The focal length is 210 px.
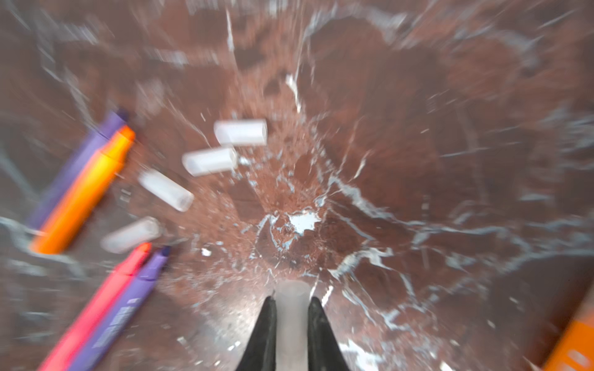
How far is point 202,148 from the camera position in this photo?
0.555 feet

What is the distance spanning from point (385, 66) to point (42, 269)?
327 millimetres

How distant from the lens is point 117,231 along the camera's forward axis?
0.576 feet

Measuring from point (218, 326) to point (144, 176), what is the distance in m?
0.127

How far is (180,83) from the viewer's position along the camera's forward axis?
17.9 centimetres

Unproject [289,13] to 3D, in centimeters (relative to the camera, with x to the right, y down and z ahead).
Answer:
(0.0, -13.0, 16.7)

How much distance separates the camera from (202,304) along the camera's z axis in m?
0.157

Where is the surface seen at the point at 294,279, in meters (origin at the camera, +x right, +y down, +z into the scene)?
(0.004, 0.061, 0.147)

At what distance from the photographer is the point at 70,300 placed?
0.582 feet

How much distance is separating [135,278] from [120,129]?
115 millimetres

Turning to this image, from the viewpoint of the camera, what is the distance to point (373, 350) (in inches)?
5.30

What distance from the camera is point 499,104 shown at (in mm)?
135

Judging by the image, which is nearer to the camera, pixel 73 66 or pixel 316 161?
pixel 316 161

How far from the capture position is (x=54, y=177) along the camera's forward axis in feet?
0.632

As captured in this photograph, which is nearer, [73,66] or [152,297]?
[152,297]

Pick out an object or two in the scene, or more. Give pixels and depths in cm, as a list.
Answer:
- translucent pen cap [291,330]: 7.3 cm

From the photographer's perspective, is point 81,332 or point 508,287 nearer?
point 508,287

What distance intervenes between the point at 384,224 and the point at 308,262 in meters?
0.057
